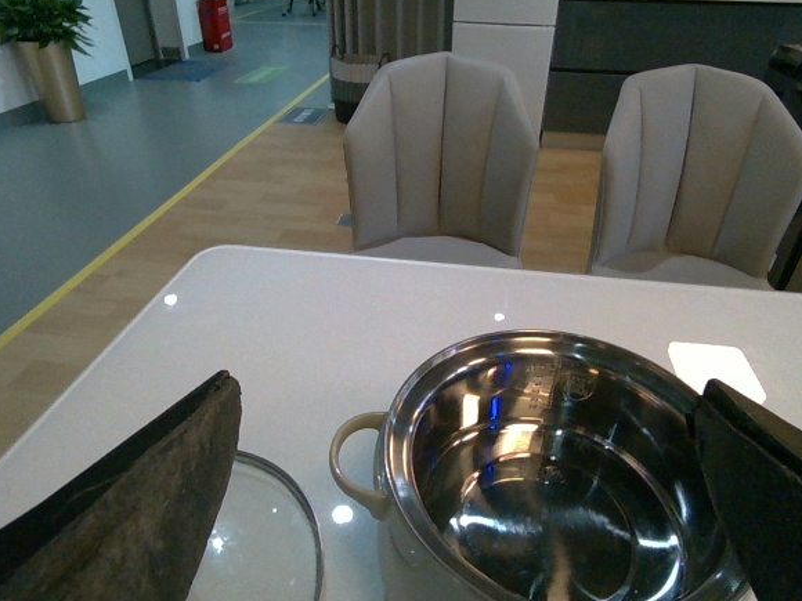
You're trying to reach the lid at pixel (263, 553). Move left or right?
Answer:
left
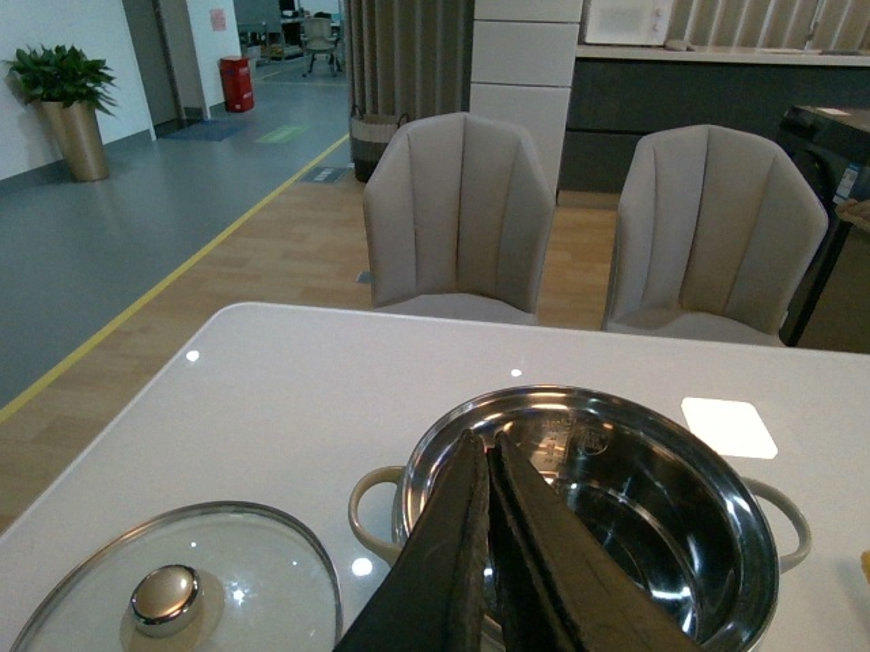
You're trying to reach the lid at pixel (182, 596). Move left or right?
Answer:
left
